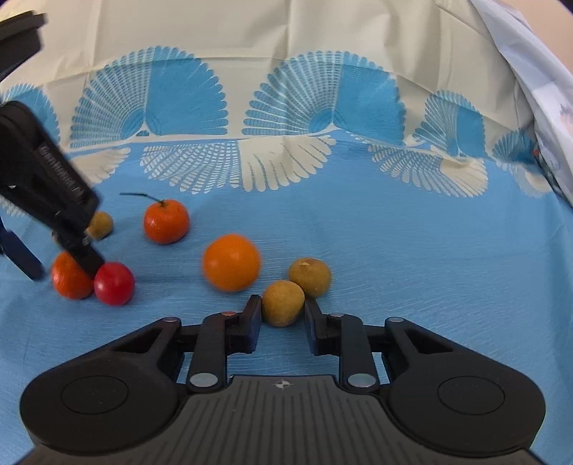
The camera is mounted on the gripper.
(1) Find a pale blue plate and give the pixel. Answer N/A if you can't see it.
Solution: N/A
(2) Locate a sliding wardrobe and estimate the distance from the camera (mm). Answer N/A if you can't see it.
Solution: N/A
